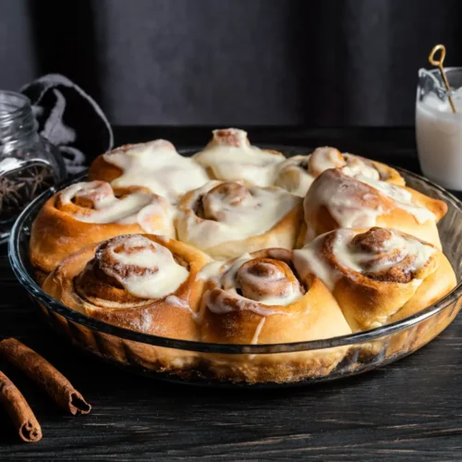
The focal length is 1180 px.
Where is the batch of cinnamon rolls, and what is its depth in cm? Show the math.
Location: (240, 250)
Edge pixels: (30, 247), (447, 261)
Apparent size = sqrt((447 - 30)^2 + (261 - 247)^2) = 417 px
True size: about 26.3 cm
Distance = focal length * true size / apparent size = 1180 * 26.3 / 417 = 74.4 cm
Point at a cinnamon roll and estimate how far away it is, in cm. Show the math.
Location: (136, 292)
Edge pixels: (58, 266), (197, 314)
Apparent size = sqrt((197 - 58)^2 + (314 - 266)^2) = 147 px
True size: about 8.8 cm
Distance = focal length * true size / apparent size = 1180 * 8.8 / 147 = 70.6 cm
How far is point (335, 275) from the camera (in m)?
0.707
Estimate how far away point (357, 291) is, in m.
0.698
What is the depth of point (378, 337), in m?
0.667
